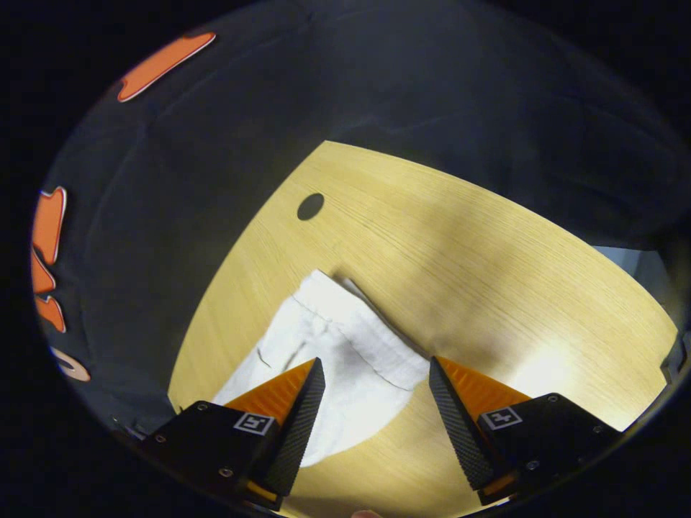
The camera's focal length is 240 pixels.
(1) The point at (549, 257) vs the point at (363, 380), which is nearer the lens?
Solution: the point at (549, 257)
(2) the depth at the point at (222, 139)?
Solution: 0.269 metres
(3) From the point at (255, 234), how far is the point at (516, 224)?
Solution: 0.425 metres
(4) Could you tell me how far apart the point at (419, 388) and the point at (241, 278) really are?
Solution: 0.358 metres
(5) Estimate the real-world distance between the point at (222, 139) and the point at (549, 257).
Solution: 0.449 metres
